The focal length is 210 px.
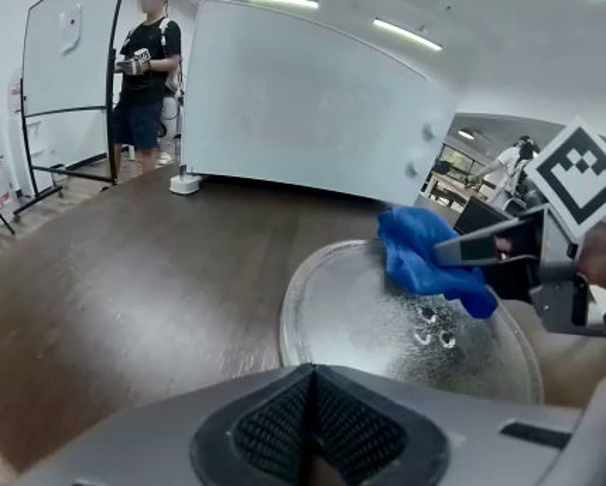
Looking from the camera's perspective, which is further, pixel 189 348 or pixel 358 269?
pixel 358 269

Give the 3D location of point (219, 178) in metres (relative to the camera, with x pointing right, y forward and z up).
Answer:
(-0.144, 0.352, 0.112)

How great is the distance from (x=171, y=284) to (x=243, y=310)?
60 mm

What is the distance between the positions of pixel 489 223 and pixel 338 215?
0.351m

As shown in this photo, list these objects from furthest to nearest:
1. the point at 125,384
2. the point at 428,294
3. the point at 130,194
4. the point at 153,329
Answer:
the point at 130,194 → the point at 428,294 → the point at 153,329 → the point at 125,384

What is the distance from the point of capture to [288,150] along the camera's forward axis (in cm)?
31.5

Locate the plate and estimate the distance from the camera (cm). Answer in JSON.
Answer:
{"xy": [353, 307], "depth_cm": 16.2}

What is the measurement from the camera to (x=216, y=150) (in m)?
0.287

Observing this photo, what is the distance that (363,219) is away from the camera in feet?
1.120

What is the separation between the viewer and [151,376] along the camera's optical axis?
0.293 ft

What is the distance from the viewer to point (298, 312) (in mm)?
145

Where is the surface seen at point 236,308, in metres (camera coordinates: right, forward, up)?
(-0.047, 0.144, -0.046)

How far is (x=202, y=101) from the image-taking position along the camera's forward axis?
243 mm

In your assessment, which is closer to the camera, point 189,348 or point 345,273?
point 189,348

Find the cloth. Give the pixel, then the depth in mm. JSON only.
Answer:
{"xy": [432, 260], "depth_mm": 209}

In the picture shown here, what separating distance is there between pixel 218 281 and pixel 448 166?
14.635 ft

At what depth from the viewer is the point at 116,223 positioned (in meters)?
0.189

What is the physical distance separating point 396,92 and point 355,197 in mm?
205

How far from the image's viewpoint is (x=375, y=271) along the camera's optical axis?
0.680ft
